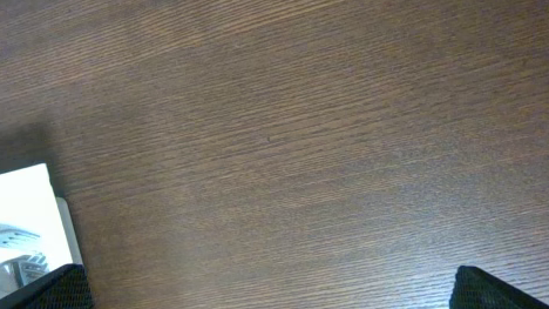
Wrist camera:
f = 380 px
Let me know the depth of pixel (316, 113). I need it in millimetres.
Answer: 285 mm.
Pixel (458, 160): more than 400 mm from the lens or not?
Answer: No.
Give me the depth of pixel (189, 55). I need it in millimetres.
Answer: 293 mm.
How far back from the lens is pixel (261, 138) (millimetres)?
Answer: 291 mm.
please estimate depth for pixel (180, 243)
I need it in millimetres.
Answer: 303 mm.
